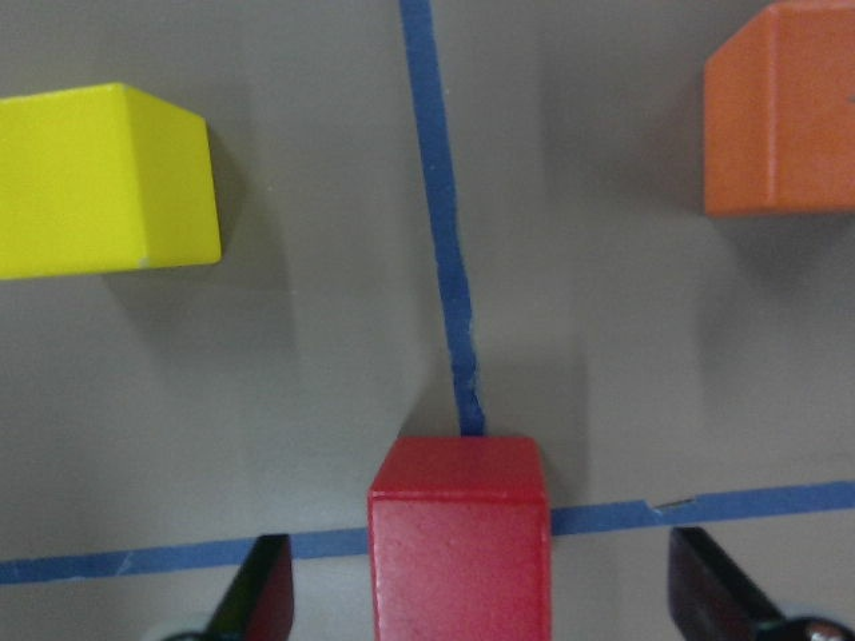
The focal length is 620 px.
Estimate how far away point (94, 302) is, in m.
0.222
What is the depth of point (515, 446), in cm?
20.2
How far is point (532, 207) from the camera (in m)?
0.202
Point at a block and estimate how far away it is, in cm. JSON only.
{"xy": [458, 506], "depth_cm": 16.6}
